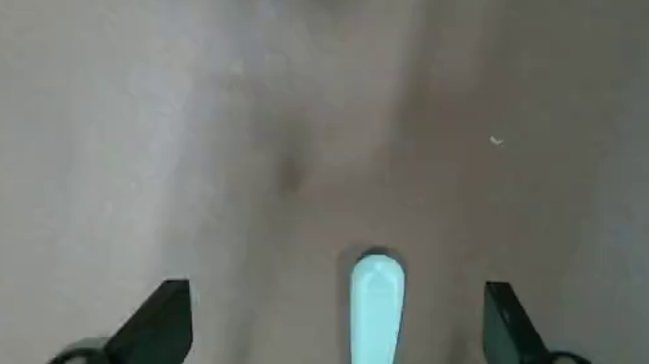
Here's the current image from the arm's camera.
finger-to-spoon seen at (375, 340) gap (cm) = 6.5
